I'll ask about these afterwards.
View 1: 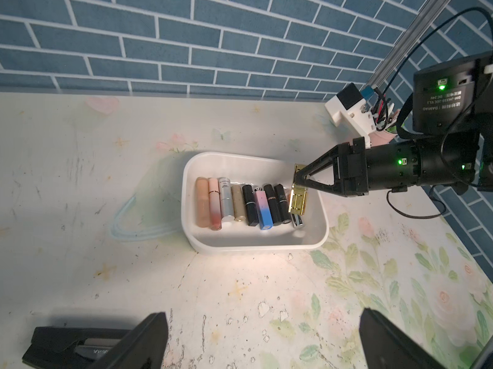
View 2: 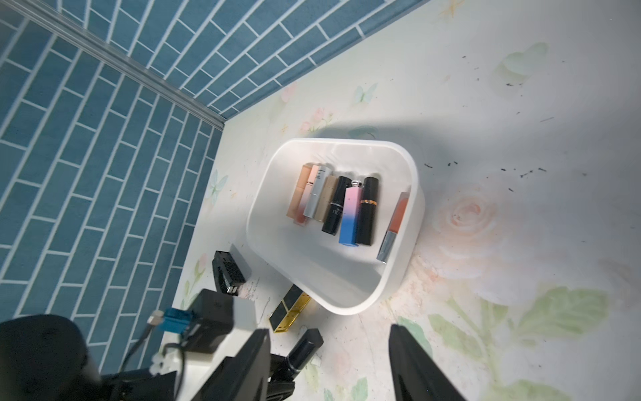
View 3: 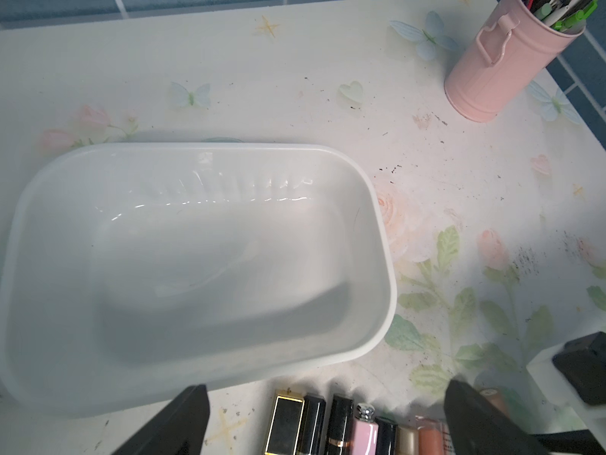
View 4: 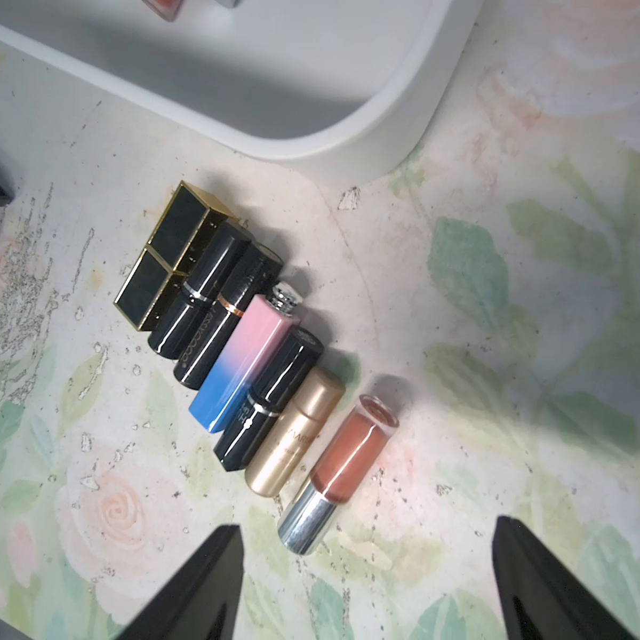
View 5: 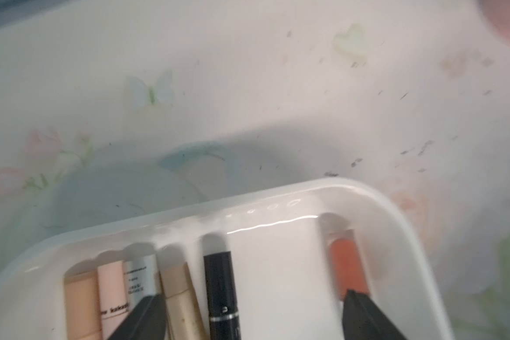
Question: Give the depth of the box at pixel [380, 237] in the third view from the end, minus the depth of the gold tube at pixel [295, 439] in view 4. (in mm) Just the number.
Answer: 39

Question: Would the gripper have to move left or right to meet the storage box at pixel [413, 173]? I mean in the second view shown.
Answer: right

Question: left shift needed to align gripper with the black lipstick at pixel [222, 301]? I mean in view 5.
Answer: yes

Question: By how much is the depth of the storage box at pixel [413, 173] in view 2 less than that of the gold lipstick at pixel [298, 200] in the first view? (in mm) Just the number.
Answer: 132

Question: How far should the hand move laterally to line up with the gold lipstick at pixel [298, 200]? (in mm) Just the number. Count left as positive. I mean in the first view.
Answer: -57

